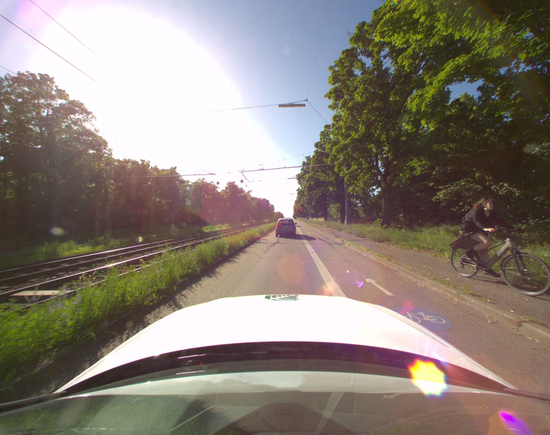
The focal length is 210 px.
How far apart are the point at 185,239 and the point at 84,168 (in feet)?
40.0

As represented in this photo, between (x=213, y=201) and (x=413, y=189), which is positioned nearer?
(x=413, y=189)

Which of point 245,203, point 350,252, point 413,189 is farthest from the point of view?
point 245,203

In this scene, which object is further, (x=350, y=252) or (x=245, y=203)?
(x=245, y=203)

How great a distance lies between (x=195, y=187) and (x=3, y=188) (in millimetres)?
32132

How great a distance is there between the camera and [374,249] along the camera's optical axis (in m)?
8.77

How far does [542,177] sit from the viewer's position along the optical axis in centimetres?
782

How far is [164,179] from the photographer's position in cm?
3037

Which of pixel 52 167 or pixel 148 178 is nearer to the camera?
pixel 52 167

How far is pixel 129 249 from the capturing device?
11.9 m

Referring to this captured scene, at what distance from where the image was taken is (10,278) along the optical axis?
21.7 feet

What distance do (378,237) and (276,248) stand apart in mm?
5681

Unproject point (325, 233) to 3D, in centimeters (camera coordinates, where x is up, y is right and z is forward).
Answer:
(-152, 424, 1859)

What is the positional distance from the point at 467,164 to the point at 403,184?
7.97 m

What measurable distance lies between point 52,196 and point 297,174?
32945 mm

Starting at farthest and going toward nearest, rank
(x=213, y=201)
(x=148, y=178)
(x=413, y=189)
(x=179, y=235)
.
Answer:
(x=213, y=201) → (x=148, y=178) → (x=179, y=235) → (x=413, y=189)

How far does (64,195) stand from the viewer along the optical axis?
20787 millimetres

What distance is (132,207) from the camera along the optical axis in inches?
1311

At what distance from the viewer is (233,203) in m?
66.9

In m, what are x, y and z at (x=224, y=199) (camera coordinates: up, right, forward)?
(4.92, -16.47, 62.45)

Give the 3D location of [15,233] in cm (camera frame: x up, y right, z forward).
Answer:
(-157, -2472, 1932)

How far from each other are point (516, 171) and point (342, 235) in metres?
9.12

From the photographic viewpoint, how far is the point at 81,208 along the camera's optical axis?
2421cm
